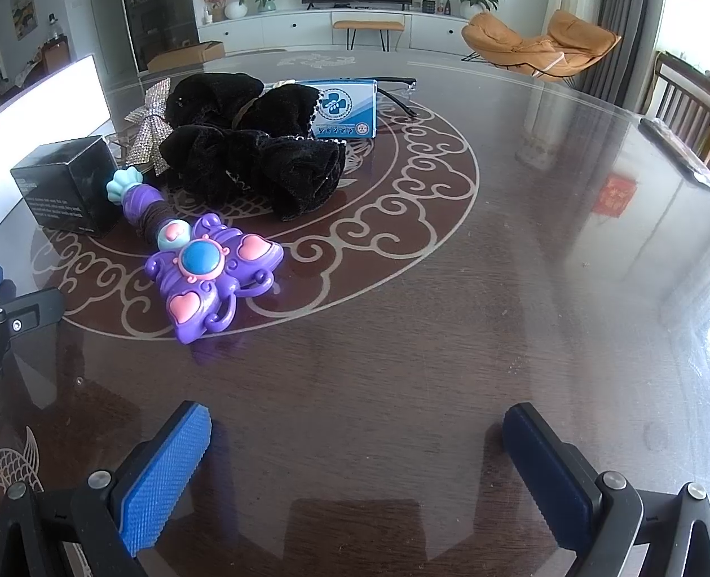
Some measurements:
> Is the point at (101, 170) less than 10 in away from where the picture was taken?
yep
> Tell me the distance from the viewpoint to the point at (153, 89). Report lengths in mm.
around 197 mm
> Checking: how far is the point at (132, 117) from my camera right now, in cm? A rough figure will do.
around 20 cm
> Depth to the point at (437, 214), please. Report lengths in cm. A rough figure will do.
around 19 cm
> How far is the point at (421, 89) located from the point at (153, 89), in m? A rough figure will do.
around 0.28 m
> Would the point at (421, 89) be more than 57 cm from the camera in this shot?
nope
